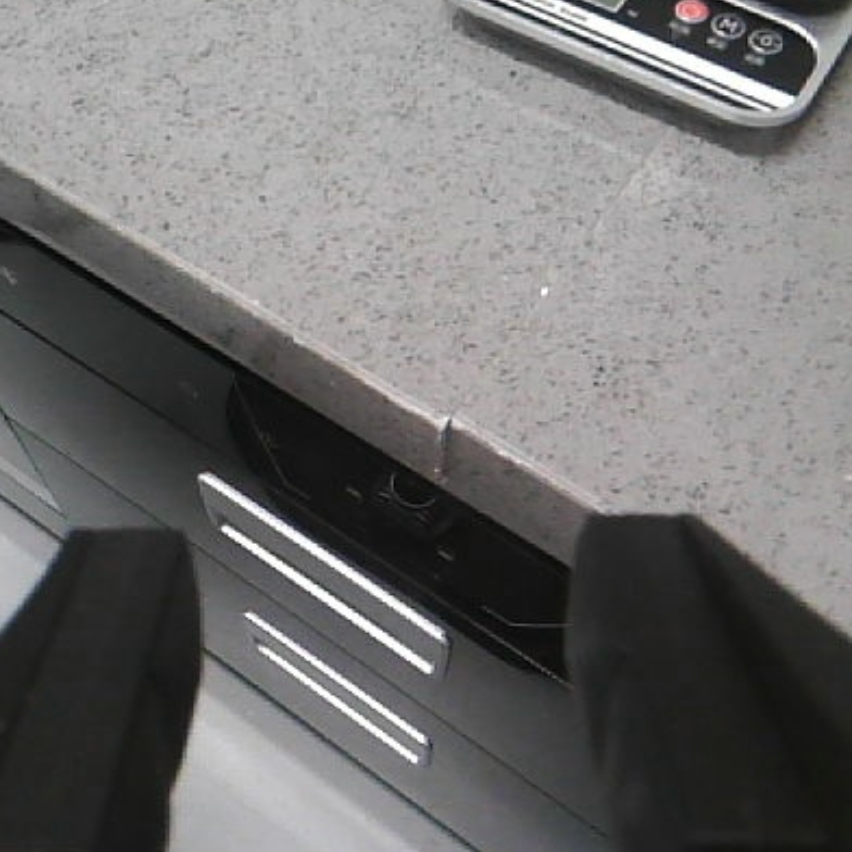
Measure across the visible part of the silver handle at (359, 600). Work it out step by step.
Physical span ~ 18.0 cm
Edge pixels: (201, 493), (447, 660)
Apparent span = sqrt((447 - 201)**2 + (660 - 493)**2) = 297 px
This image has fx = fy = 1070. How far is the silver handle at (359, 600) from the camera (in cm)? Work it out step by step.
Depth = focal length * physical span / apparent span = 1070 * 18.0 / 297 = 64.8 cm
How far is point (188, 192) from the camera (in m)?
0.38
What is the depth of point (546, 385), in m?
0.34
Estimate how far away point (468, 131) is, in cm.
39.3
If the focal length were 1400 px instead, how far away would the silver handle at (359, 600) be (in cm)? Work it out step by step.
Depth = focal length * physical span / apparent span = 1400 * 18.0 / 297 = 84.8 cm
